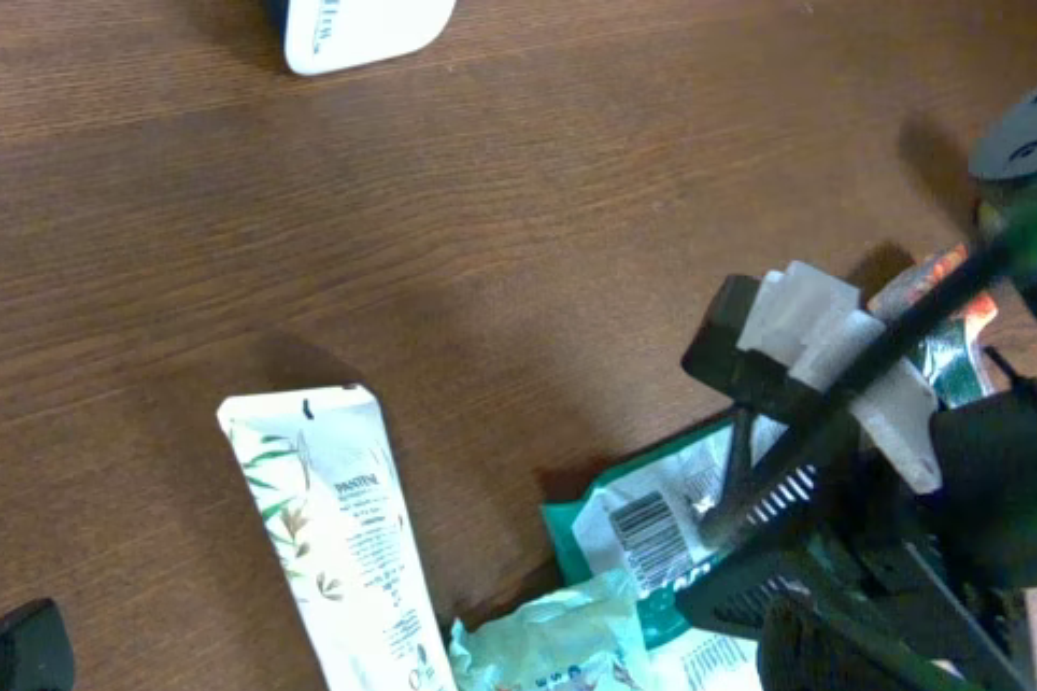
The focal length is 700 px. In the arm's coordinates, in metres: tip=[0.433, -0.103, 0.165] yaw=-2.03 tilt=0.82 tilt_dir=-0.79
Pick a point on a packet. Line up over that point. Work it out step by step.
Packet: pixel (310, 442)
Where the gripper would land: (257, 616)
Gap right in the image ~ 0.011 m
Gap up in the image ~ 0.059 m
Image right, in the arm's axes = (cos(yaw), sin(yaw)) = (cos(-2.03), sin(-2.03)) = (-0.443, -0.896)
Image up, in the arm's axes = (-sin(yaw), cos(yaw)) = (0.896, -0.443)
Move = gap right * image right + gap up * image up = 0.011 * (-0.443, -0.896) + 0.059 * (0.896, -0.443) = (0.048, -0.036) m
Target = tip + move = (0.433, -0.103) + (0.048, -0.036) = (0.481, -0.139) m
Distance to move = sqrt(0.048**2 + (-0.036)**2) = 0.060 m
Lined up before the move (within 0.02 m)? 0.060 >= 0.02, so no
